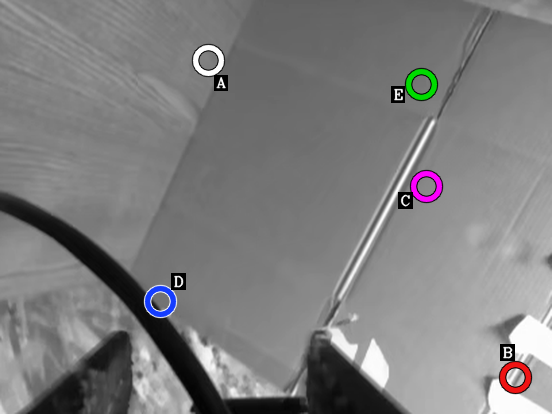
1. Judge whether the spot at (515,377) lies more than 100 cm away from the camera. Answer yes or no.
No
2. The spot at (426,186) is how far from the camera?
Roughly 83.3 cm
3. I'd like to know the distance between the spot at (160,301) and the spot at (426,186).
Roughly 61.2 cm
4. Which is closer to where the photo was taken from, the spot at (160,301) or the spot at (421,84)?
The spot at (421,84)
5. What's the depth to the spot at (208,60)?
Roughly 88.9 cm
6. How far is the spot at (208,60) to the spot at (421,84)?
Roughly 41.6 cm
